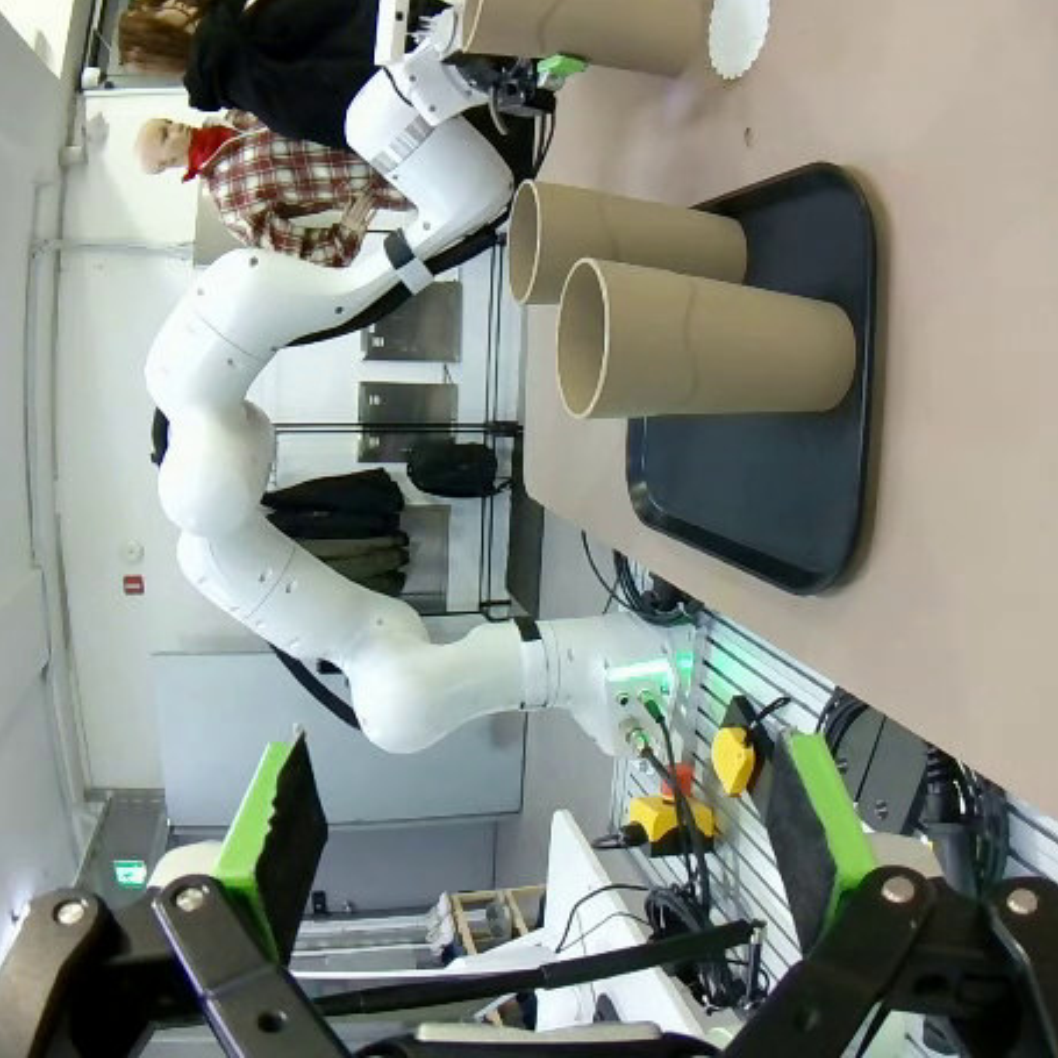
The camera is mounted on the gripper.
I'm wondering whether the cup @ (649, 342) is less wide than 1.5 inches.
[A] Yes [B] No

B

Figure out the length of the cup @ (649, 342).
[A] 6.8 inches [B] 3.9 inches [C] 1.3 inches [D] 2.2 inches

A

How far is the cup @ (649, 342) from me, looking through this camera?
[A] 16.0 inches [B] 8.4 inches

A

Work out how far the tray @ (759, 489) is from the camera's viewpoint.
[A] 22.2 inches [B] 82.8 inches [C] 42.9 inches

A

